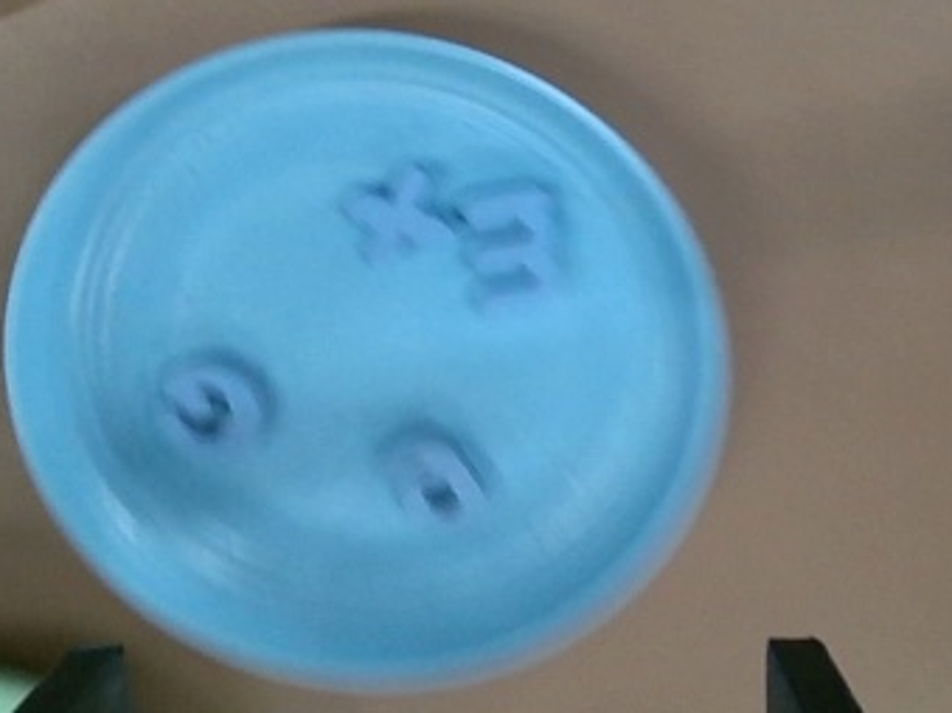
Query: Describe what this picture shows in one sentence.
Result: A blue plate holding four small purplish pieces, some shaped like characters or symbols, sits on a plain brown surface, with dark gripper tips visible at the bottom edge.
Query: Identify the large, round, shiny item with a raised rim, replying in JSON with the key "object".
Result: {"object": "plate"}
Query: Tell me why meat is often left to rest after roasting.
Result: So it keeps its juices
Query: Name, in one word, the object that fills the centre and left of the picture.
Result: Plate
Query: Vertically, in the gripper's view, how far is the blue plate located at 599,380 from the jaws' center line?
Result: On the wrist cam picture, the blue plate located at 599,380 is away from where the fingers aim, vertically, by 0.8 cm up.
